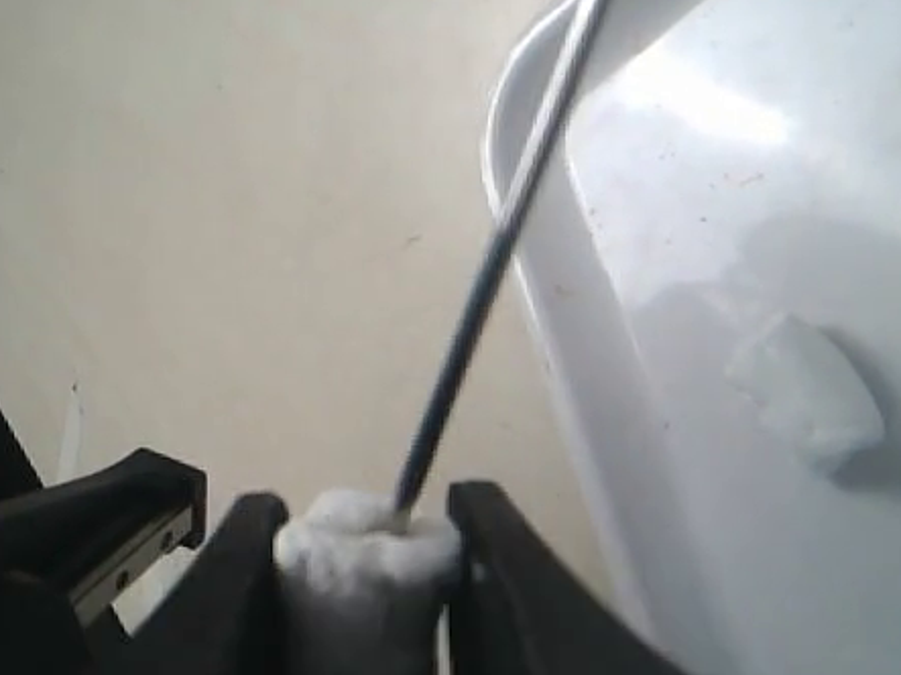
Query: What is the projected distance from the fingertips to the tray located at [851, 153] along the approach direction?
Result: Approx. 7.1 centimeters.
Query: how far to strafe and how far to raise or lower to aim at the tray located at [851, 153]
Result: Right: 8.4 centimeters / up: 3.5 centimeters.
